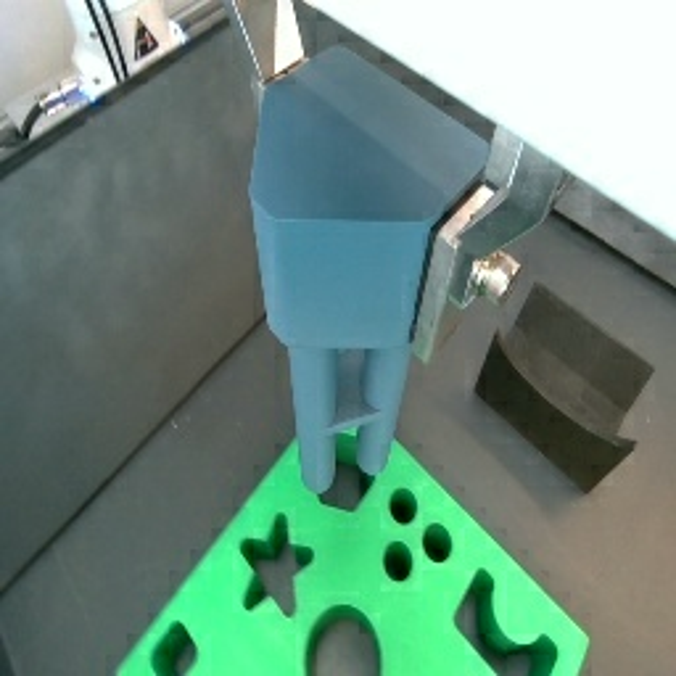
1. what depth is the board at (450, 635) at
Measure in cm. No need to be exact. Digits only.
28
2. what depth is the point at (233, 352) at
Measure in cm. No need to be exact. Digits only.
45
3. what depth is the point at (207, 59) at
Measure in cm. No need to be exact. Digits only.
42
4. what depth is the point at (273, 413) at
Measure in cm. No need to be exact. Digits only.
42
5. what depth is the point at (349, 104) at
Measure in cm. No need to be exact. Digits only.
14
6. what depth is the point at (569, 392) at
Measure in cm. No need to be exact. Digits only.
40
